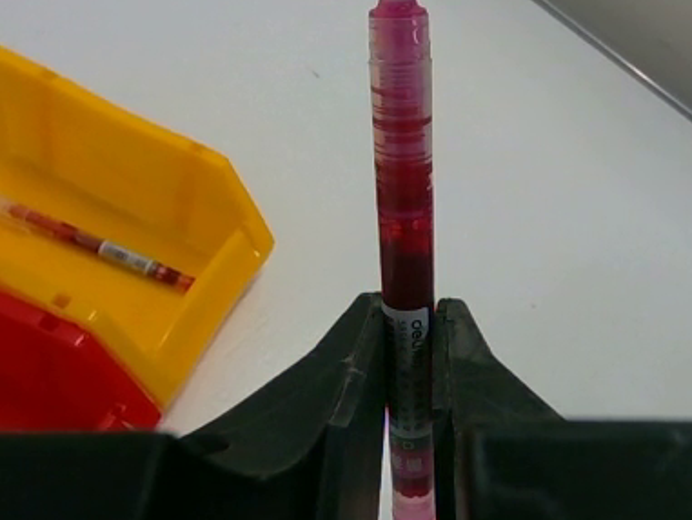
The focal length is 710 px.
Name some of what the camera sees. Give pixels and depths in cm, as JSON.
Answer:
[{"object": "yellow bin", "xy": [69, 151], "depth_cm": 42.4}, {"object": "thin red-orange pen", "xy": [80, 240], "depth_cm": 42.1}, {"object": "red pen", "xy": [400, 151], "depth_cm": 11.0}]

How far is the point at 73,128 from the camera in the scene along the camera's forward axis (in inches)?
16.07

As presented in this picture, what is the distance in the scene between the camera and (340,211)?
0.493 metres

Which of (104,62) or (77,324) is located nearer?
(77,324)

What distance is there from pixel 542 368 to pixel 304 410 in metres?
0.404

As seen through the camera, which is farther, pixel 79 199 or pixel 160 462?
pixel 79 199

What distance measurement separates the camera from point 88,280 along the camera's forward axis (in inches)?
16.38

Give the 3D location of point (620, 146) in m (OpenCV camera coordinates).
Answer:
(0.246, -0.102, 0.610)

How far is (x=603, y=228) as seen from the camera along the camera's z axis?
1.805ft

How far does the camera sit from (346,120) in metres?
0.539

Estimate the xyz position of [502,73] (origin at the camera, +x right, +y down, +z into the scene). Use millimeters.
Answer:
(140, -167, 621)

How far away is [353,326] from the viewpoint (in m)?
0.125

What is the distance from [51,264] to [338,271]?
6.53 inches

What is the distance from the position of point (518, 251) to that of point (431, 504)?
1.274ft

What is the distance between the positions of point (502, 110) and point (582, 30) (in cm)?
18.0

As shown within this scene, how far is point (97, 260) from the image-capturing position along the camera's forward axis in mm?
425

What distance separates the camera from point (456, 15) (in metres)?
0.648

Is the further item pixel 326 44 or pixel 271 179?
pixel 326 44
